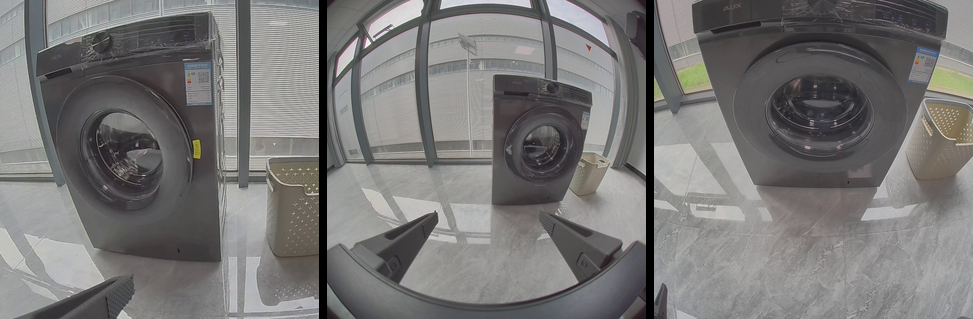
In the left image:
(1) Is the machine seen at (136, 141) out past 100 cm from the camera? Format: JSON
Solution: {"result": false}
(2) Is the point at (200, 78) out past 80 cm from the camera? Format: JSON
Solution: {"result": false}
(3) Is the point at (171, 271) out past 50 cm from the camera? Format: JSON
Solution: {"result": true}
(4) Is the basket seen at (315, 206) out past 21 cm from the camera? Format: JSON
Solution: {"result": true}
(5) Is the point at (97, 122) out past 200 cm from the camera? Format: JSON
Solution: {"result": false}
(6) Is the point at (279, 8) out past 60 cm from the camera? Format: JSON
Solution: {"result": true}
